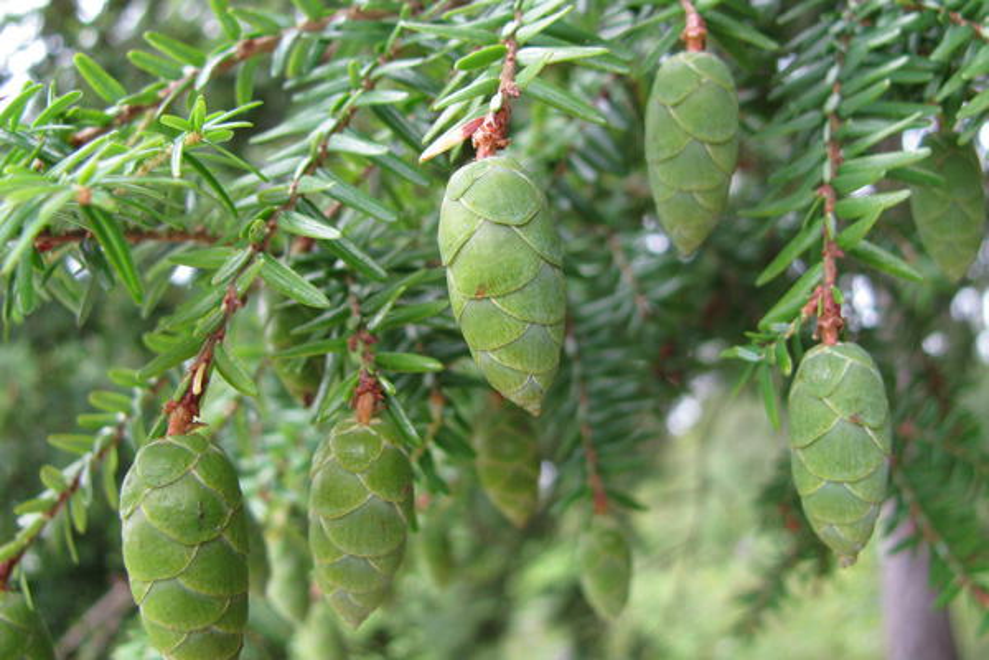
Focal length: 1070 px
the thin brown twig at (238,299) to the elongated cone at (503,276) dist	0.028 m
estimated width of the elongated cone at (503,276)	0.010 m
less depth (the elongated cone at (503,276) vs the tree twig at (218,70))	the elongated cone
